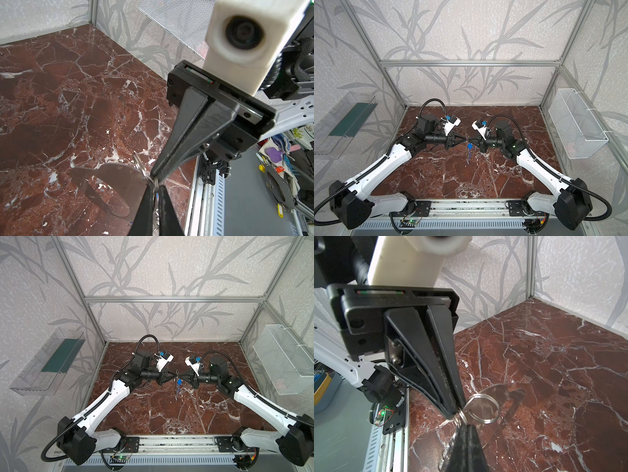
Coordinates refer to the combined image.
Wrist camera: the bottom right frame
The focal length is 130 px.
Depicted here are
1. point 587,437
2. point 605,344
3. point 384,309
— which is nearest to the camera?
point 384,309

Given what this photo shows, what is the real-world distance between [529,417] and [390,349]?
34.8 centimetres

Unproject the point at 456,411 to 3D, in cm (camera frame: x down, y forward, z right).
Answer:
(3.7, 9.1, -1.0)

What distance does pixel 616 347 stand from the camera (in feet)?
1.333

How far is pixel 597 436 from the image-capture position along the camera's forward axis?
283mm

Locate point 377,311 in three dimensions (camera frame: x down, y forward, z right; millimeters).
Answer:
(-26, 86, -62)

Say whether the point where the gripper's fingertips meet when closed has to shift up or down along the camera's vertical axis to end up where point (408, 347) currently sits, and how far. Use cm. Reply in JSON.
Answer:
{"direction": "up", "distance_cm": 5.5}

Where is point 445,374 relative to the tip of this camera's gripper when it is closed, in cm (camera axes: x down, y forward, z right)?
(-3.6, 0.6, -1.4)

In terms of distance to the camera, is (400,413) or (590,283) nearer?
(400,413)

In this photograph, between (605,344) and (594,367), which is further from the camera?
(605,344)

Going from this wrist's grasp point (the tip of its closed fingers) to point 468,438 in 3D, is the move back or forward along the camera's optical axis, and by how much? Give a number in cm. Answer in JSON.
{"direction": "back", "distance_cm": 1.8}

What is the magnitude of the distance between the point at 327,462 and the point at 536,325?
84.2cm

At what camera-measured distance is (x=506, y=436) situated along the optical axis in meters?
0.320

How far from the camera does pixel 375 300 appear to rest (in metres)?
0.086

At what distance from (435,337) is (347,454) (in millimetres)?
536

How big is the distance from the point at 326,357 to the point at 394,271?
0.359 m

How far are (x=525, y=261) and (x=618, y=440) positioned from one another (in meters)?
0.720

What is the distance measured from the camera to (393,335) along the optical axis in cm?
9.6

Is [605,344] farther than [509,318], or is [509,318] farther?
[509,318]

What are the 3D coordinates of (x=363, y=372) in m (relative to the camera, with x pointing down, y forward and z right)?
(0.047, 0.348, -0.294)

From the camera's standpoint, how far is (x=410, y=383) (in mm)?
116

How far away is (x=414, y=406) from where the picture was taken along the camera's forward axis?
0.442m

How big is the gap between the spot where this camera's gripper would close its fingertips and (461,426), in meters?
0.010

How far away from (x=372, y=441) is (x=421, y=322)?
0.477 metres

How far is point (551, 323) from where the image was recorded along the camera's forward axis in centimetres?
54.7

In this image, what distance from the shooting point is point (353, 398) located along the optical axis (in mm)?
542

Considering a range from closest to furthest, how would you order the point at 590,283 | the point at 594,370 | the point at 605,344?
the point at 594,370
the point at 605,344
the point at 590,283
